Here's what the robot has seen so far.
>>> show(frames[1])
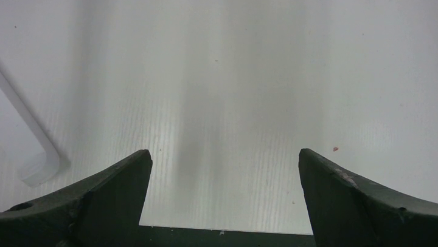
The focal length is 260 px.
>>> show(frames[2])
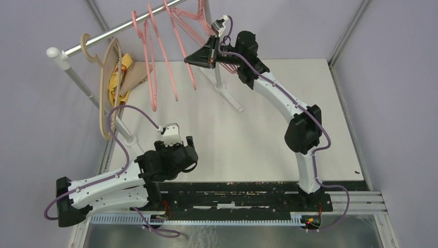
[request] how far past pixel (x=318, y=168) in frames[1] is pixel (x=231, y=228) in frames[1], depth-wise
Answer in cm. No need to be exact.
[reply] 16 centimetres.
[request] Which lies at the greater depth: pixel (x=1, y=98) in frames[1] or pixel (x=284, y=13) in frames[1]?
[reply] Pixel (x=284, y=13) in frames[1].
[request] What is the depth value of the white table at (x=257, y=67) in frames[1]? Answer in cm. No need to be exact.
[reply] 28 centimetres.
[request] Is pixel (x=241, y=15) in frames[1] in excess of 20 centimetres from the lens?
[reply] Yes.
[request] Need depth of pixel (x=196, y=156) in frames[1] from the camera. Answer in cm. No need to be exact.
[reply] 27 centimetres.
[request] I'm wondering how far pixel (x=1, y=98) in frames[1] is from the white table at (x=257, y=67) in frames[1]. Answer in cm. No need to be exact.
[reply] 24 centimetres.
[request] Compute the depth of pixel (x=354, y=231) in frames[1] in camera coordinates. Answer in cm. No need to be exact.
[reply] 8 centimetres.
